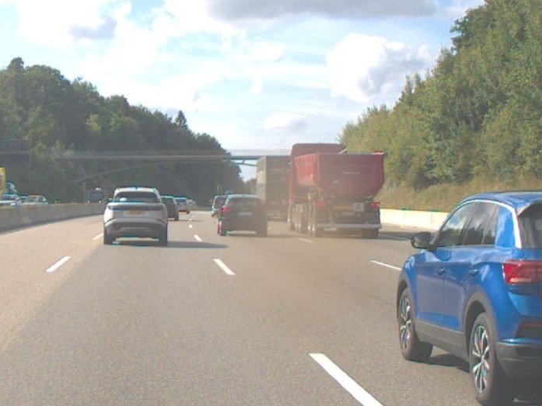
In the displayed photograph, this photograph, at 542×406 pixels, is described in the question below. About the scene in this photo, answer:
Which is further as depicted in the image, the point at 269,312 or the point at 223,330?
the point at 269,312

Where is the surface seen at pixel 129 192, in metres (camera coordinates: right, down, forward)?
(-4.03, -0.28, 35.96)

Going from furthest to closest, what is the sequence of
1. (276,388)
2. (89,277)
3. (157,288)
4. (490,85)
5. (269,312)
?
(490,85)
(89,277)
(157,288)
(269,312)
(276,388)

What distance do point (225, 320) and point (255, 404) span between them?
600 centimetres

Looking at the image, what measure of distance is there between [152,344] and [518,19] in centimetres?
5276

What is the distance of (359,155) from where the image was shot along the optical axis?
4617cm

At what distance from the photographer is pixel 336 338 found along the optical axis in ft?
44.9

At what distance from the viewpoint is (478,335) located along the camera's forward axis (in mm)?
9615

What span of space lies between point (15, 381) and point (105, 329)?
3.96 meters

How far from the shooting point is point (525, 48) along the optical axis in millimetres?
61272

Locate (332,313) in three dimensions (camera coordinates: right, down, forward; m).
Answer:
(0.78, 1.36, 16.43)

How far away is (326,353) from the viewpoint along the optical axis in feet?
40.6

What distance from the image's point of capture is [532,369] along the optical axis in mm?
8023

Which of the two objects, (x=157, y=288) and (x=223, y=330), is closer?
(x=223, y=330)

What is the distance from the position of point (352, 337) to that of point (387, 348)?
0.96 meters

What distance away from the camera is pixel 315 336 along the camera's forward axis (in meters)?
13.9

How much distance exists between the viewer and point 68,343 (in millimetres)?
12688

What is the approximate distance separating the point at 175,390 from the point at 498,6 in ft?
184

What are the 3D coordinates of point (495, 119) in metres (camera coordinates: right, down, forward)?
(12.32, -4.40, 71.29)

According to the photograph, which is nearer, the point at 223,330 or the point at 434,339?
the point at 434,339

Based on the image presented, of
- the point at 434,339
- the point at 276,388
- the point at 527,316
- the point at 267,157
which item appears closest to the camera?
the point at 527,316

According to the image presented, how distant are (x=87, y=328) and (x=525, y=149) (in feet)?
165

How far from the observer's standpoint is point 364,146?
46.1 metres
